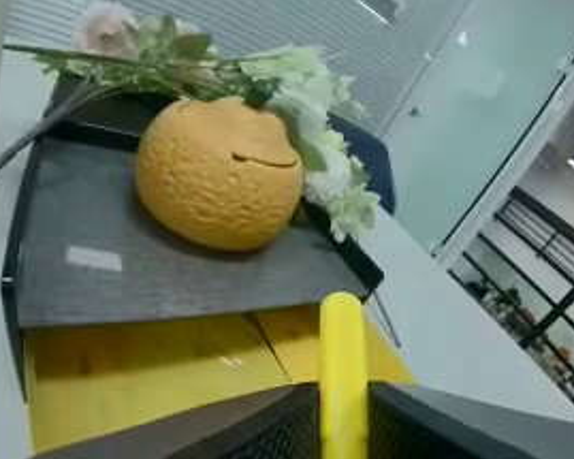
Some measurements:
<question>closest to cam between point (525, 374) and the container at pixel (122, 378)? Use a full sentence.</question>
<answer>Between point (525, 374) and the container at pixel (122, 378), the lens is nearest to the container at pixel (122, 378).</answer>
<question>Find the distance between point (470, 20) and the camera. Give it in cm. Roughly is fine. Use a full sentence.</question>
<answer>The estimated depth of point (470, 20) from the camera is 103 centimetres.</answer>
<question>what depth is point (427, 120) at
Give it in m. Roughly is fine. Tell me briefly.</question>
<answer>In camera coordinates, point (427, 120) has a depth of 1.91 metres.</answer>
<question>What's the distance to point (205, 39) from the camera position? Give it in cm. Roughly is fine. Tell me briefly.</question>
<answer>Point (205, 39) lies at roughly 25 centimetres from the camera.</answer>
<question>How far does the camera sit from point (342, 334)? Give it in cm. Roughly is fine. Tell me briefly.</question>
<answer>The z-distance from the camera to point (342, 334) is 12 centimetres.</answer>
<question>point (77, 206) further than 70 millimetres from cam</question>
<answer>Yes</answer>
